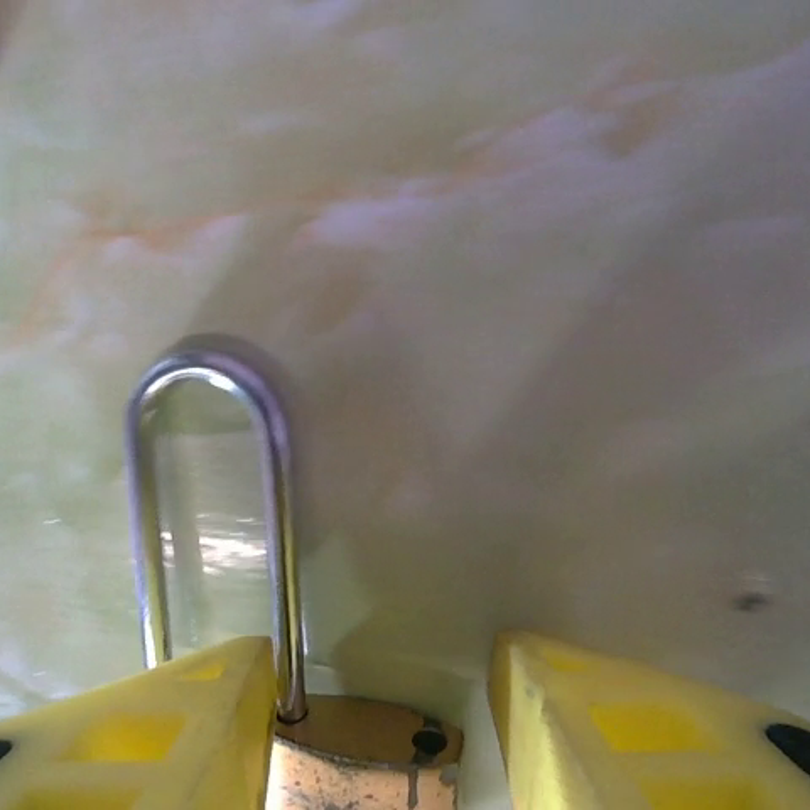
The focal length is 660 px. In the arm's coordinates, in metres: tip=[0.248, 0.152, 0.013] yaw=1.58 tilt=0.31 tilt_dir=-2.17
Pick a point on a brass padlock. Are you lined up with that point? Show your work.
Brass padlock: at (350, 751)
Going straight down, the gripper lands at: (395, 645)
Error right in the image ~ -0.005 m
Error up in the image ~ -0.014 m
Image right, in the arm's axes = (cos(yaw), sin(yaw)) = (cos(1.58), sin(1.58)) = (-0.009, 1.000)
Image up, in the arm's axes = (-sin(yaw), cos(yaw)) = (-1.000, -0.009)
Move = error right * image right + error up * image up = -0.005 * (-0.009, 1.000) + (-0.014) * (-1.000, -0.009) = (0.014, -0.005) m
Target = tip + move = (0.248, 0.152) + (0.014, -0.005) = (0.262, 0.147) m
Distance to move = sqrt(0.014**2 + (-0.005)**2) = 0.015 m
Lined up (within 0.02 m)? 0.015 < 0.02, so yes
